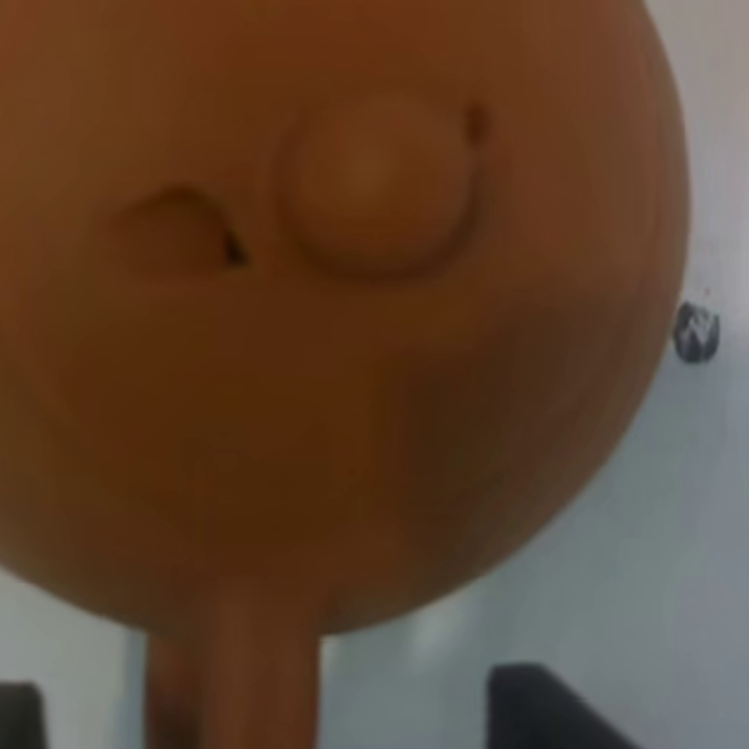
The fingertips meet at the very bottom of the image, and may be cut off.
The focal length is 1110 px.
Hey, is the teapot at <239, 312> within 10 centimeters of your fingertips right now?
Yes

